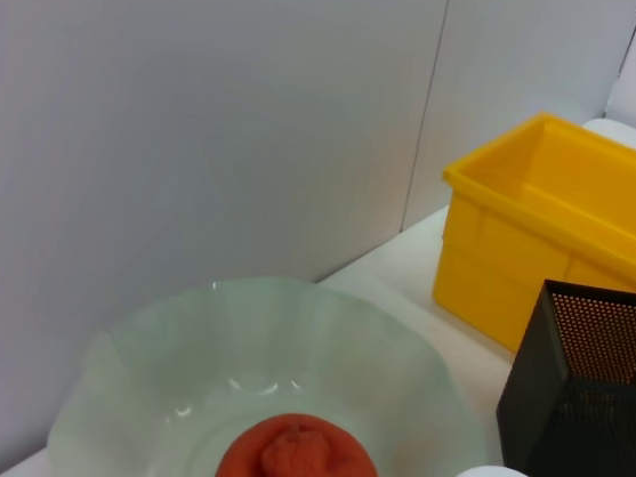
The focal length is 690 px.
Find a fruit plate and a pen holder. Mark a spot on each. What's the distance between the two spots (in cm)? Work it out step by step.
Fruit plate: at (164, 363), depth ≈ 41.1 cm
Pen holder: at (598, 385), depth ≈ 33.2 cm
Offset in the image plane ≈ 22.3 cm
Depth offset = 41.1 − 33.2 = 7.9 cm
Total distance = √(offset in the image plane² + depth offset²) = √(22.3² + 7.9²) = 23.7 cm
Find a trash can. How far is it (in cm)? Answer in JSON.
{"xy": [530, 227], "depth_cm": 43.2}
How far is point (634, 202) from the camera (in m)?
0.515
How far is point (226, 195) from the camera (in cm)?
42.0
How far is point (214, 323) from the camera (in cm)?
43.1
